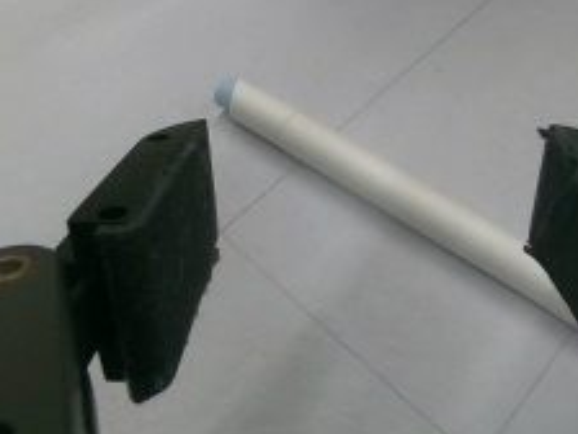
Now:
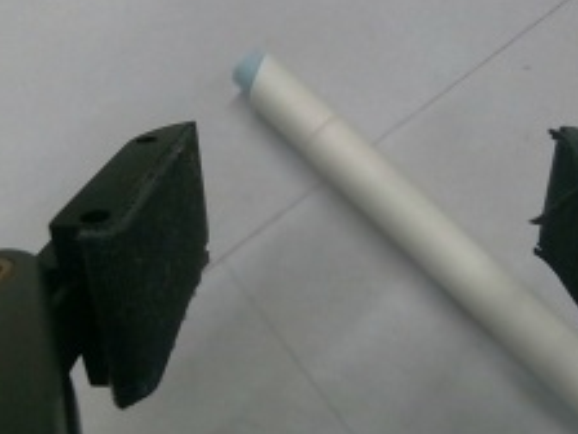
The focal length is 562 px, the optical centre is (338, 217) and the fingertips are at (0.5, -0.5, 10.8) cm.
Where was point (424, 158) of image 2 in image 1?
[373, 140]
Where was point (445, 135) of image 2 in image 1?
[386, 122]
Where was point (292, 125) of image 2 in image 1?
[263, 123]
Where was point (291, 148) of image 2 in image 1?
[266, 147]
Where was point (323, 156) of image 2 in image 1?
[296, 143]
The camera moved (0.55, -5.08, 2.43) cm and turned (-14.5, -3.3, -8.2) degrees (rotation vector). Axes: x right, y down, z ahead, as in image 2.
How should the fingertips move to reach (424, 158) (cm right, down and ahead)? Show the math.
In image 1: (373, 140)
Lens distortion: small
With the camera's turn undone = (373, 140) rotated by (14.5, 3.3, 8.2) degrees = (431, -5)
Shift in y = -5 − 158 = -163 px
Pixels from centre = -5 − 217 = -222 px
Depth = (focal length × move down − pixels from centre × move ahead) / shift = (562 × (-5.08) − (-222) × 2.43) / (-163) = (-2854.96 − (-539.46)) / (-163) = -2315.5 / (-163) = 14.2 cm
Right of the camera = (x − centre x) × depth / focal length = (424 − 338) × 14.2 / 562 = 2.2 cm
Down from the camera = (y − centre y) × depth / focal length = (158 − 217) × 14.2 / 562 = -1.5 cm
Offset = (right, down, depth) − fingertips = (2.2, -1.5, 14.2) − (0.5, -0.5, 10.8) = (1.7, -1.0, 3.4) cm
Would the fingertips close on that exact spot? no
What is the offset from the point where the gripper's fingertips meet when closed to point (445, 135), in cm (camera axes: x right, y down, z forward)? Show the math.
In image 1: (386, 122)
Lens distortion: small
With the camera's turn undone = (386, 122) rotated by (14.5, 3.3, 8.2) degrees = (449, -24)
Shift in y = -24 − 135 = -159 px
Pixels from centre = -24 − 217 = -241 px
Depth = (focal length × move down − pixels from centre × move ahead) / shift = (562 × (-5.08) − (-241) × 2.43) / (-159) = (-2854.96 − (-585.63)) / (-159) = -2269.33 / (-159) = 14.3 cm
Right of the camera = (x − centre x) × depth / focal length = (445 − 338) × 14.3 / 562 = 2.7 cm
Down from the camera = (y − centre y) × depth / focal length = (135 − 217) × 14.3 / 562 = -2.1 cm
Offset = (right, down, depth) − fingertips = (2.7, -2.1, 14.3) − (0.5, -0.5, 10.8) = (2.2, -1.6, 3.5) cm
Would the fingertips close on that exact spot? no
